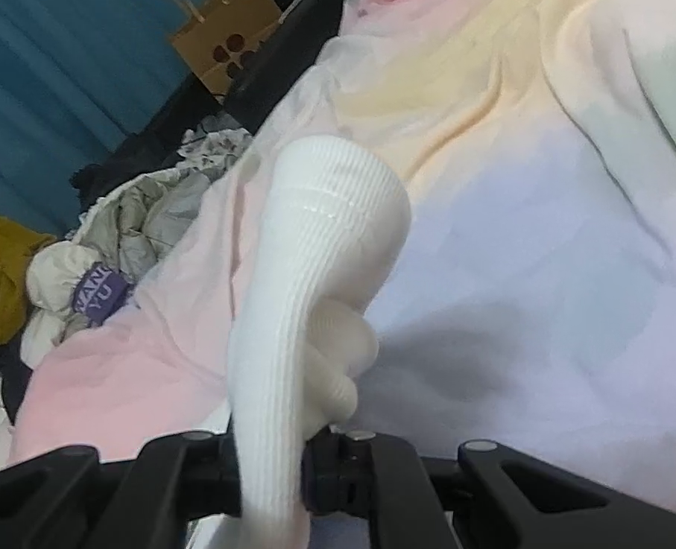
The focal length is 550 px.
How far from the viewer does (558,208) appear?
0.917 feet

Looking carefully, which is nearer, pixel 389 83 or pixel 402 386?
pixel 402 386

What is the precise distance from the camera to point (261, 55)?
3.141 feet

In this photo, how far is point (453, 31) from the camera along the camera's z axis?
0.462 meters

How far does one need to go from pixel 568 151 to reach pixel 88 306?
2.883 feet

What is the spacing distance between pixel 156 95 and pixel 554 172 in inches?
58.35

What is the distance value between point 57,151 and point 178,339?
122.5 centimetres

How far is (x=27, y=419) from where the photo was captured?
46.1cm

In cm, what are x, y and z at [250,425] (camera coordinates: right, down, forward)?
(-1.6, 2.8, 10.1)

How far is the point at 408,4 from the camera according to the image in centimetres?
59.2

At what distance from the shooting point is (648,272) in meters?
0.227

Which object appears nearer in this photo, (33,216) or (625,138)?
(625,138)

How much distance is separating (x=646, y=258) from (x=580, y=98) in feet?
0.387

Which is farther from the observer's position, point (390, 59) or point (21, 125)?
point (21, 125)

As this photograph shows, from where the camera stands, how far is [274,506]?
0.096 meters

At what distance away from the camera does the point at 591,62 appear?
0.988 ft

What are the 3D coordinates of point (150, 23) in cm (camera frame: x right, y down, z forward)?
(-55.2, -77.1, 150.4)

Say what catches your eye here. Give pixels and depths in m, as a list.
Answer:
- bedspread [597,262]: 0.247 m
